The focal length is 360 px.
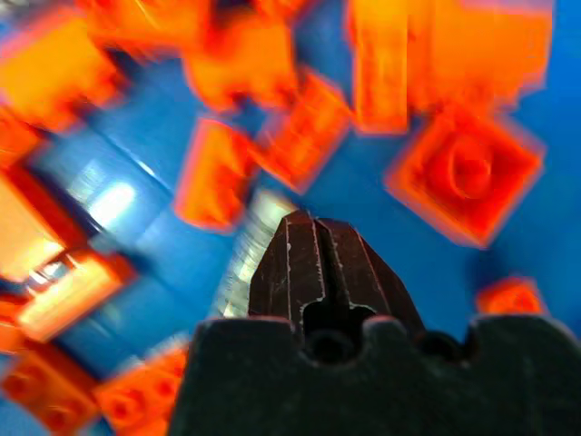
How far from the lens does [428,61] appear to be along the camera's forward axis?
0.323 feet

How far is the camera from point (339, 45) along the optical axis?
0.114 m

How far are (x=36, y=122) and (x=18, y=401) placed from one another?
88mm

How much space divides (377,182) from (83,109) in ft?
0.320

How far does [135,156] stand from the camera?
0.116m

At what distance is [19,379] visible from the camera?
0.367ft

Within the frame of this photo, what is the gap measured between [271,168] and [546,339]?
0.080 metres

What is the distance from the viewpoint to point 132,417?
114 millimetres

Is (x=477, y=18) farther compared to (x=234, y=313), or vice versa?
(x=234, y=313)

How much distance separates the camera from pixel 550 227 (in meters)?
0.121

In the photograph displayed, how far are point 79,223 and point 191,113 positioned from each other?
0.052 meters

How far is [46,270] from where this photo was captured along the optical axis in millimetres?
111

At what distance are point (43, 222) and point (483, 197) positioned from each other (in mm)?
133

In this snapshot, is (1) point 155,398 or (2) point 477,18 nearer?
(2) point 477,18

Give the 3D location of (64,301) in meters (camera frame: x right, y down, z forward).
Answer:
(-0.068, 0.026, 0.108)

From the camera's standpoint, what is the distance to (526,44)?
9.4cm

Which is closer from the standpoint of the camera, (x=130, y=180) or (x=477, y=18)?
(x=477, y=18)

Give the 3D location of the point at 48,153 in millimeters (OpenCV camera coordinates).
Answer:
(-77, -21, 115)

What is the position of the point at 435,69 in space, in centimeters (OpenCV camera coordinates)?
(4.1, -4.1, 9.9)

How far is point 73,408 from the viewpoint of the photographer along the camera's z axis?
11.3cm
